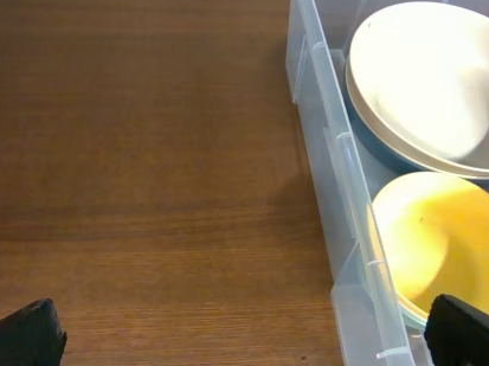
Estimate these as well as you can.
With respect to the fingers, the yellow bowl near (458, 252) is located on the right.
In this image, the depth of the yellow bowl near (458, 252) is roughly 32cm.
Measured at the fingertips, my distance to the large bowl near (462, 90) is 41cm.
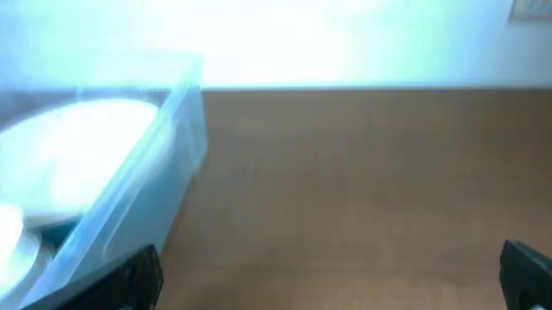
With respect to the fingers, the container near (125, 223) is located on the left.
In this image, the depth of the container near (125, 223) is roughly 27cm.
